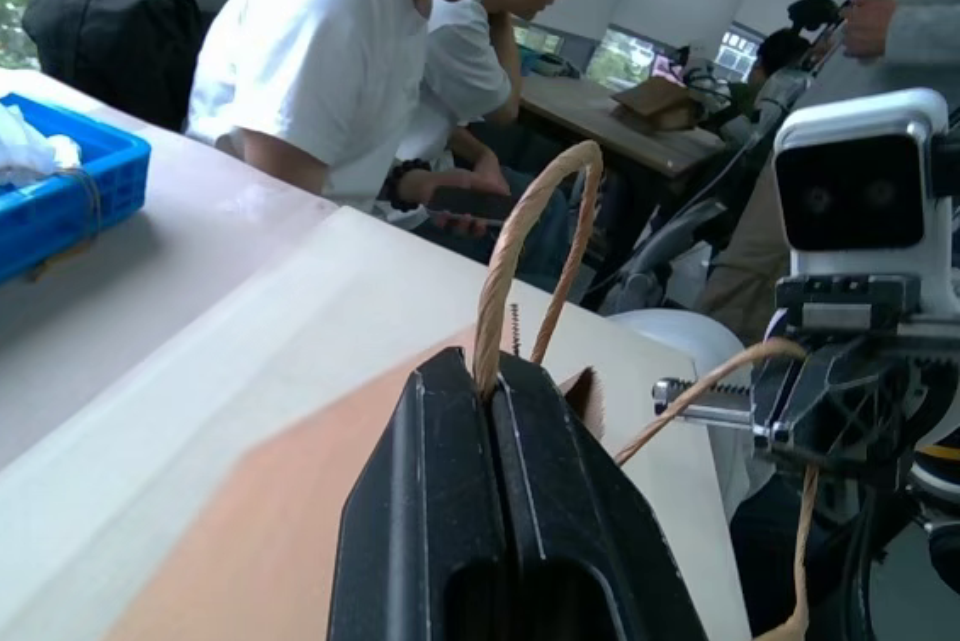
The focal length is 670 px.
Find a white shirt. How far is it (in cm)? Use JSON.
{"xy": [323, 53], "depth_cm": 75.8}
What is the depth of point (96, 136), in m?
0.509
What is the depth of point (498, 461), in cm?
7.1
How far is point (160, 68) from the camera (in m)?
0.884
